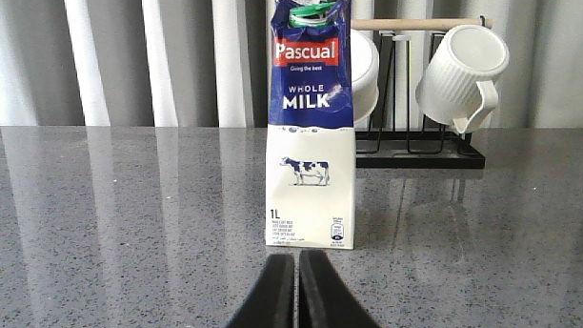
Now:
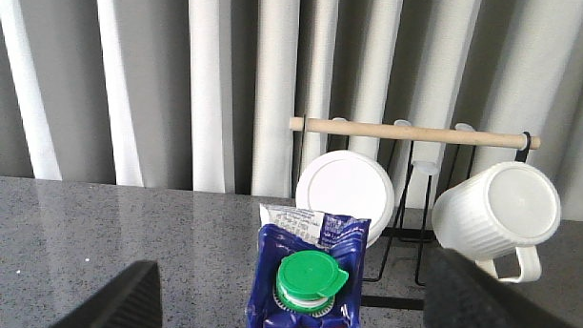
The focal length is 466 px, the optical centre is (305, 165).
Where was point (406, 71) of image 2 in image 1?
[387, 6]
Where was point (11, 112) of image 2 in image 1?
[68, 74]
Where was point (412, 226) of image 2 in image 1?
[404, 131]
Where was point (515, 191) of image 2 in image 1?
[472, 42]
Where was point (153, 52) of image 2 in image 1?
[183, 7]
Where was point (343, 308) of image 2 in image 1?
[334, 21]
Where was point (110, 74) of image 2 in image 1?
[150, 26]
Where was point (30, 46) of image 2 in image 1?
[86, 6]
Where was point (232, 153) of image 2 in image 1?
[250, 90]
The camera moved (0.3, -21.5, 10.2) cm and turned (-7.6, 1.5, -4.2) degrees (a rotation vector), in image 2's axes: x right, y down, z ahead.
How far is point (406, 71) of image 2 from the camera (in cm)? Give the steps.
Match in image 1: (387, 6)
Lens distortion: small
With the camera's turn undone = (387, 6) rotated by (7.6, -1.5, 4.2) degrees = (393, -59)
Disparity in y = -59 - 71 = -130 px
Pixels from centre = -59 - 165 = -224 px
Depth = (focal length * move down - pixels from centre * move ahead) / disparity = (466 * (-21.5) - (-224) * 10.2) / (-130) = (-10019 - (-2284.8)) / (-130) = -7734.2 / (-130) = 59.5 cm
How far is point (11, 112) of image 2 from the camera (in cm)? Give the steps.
Match in image 1: (68, 74)
Lens distortion: small
With the camera's turn undone = (68, 74) rotated by (7.6, -1.5, 4.2) degrees = (53, -13)
Disparity in y = -13 - 112 = -125 px
Pixels from centre = -13 - 165 = -178 px
Depth = (focal length * move down - pixels from centre * move ahead) / disparity = (466 * (-21.5) - (-178) * 10.2) / (-125) = (-10019 - (-1815.6)) / (-125) = -8203.4 / (-125) = 65.6 cm
